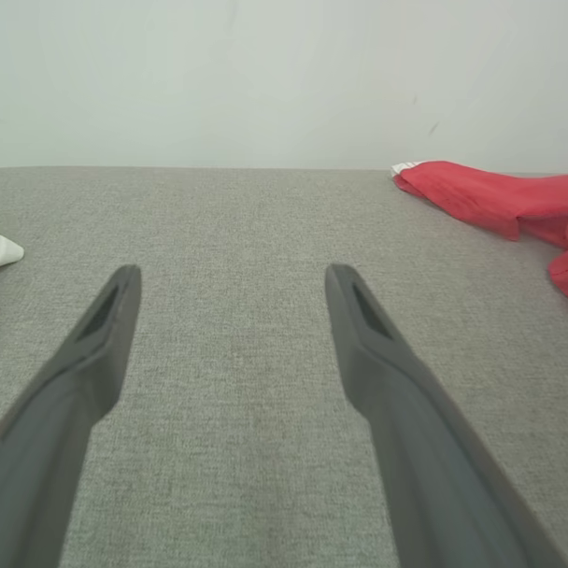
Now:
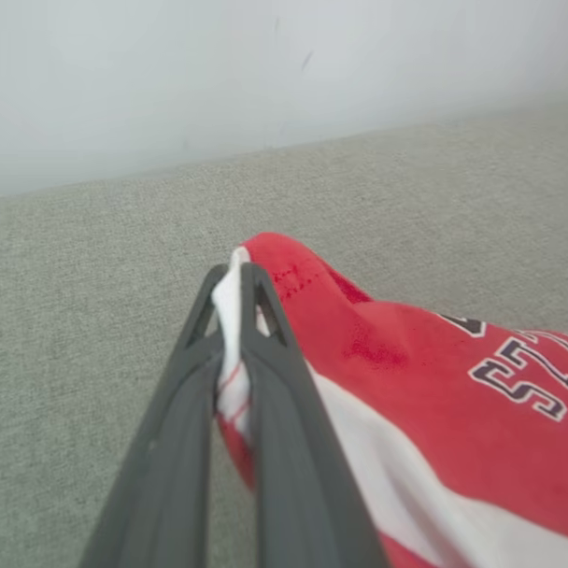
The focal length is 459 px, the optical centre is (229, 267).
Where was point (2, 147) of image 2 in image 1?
[221, 158]
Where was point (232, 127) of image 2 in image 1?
[373, 164]
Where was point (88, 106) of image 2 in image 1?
[278, 138]
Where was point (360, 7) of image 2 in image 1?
[478, 86]
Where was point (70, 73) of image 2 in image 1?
[272, 116]
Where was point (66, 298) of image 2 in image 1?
[267, 196]
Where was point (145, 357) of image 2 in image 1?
[304, 217]
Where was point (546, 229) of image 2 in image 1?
out of view
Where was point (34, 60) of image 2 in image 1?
[252, 106]
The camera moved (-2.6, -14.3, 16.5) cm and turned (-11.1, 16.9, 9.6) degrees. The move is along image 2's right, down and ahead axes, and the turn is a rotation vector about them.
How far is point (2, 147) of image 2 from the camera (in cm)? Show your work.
Same point in image 1: (221, 158)
Lens distortion: small
Without the rotation = (221, 158) rotated by (11.1, -16.9, -9.6) degrees = (46, 64)
Parallax in y = 64 - 147 = -83 px
Pixels from centre = 64 - 267 = -203 px
Depth = (focal length × move down - pixels from centre × move ahead) / parallax = (459 × (-14.3) - (-203) × 16.5) / (-83) = (-6563.7 - (-3349.5)) / (-83) = -3214.2 / (-83) = 38.7 cm
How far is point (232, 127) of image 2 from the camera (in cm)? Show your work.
Same point in image 1: (373, 164)
Lens distortion: small
Without the rotation = (373, 164) rotated by (11.1, -16.9, -9.6) degrees = (211, 59)
Parallax in y = 59 - 127 = -68 px
Pixels from centre = 59 - 267 = -208 px
Depth = (focal length × move down - pixels from centre × move ahead) / parallax = (459 × (-14.3) - (-208) × 16.5) / (-68) = (-6563.7 - (-3432)) / (-68) = -3131.7 / (-68) = 46.1 cm
